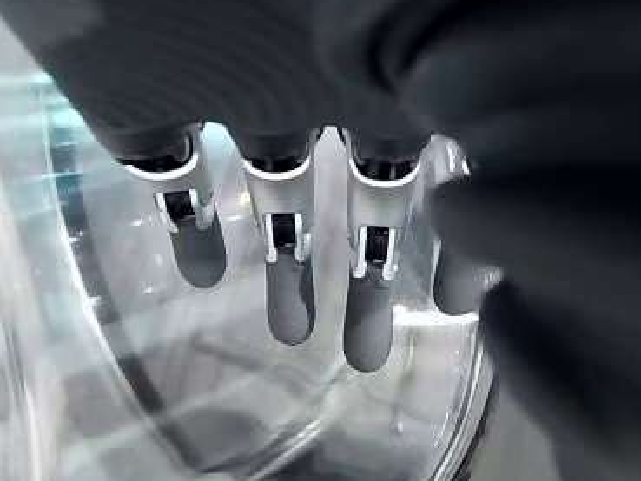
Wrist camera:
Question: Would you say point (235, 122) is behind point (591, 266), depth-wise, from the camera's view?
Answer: yes

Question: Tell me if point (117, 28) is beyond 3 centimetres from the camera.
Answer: yes

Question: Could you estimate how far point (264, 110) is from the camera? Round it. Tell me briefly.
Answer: Its depth is about 9 centimetres.

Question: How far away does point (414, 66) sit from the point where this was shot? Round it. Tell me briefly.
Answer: 7 centimetres.

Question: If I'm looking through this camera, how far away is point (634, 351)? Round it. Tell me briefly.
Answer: It's about 7 centimetres away.

